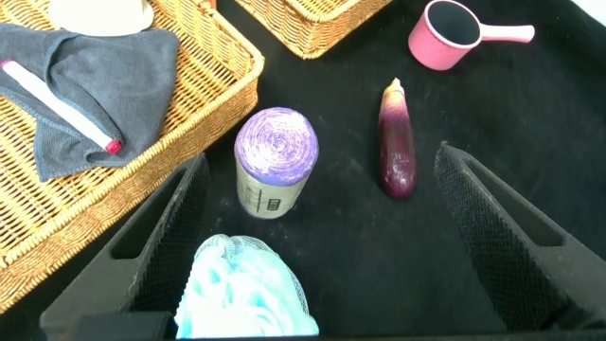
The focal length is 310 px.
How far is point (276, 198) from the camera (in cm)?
25.6
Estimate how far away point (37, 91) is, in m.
0.29
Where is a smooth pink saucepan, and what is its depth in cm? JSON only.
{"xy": [449, 31], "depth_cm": 43.8}
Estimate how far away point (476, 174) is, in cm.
10.0
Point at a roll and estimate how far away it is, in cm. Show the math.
Position in the image: (276, 140)
Endpoints: (236, 162), (314, 162)
Apparent span = 314 − 236 = 78 px
Real span ≈ 5.9 cm
Distance from the camera = focal length × real span ÷ apparent span = 310 × 5.9 ÷ 78 = 23.4 cm
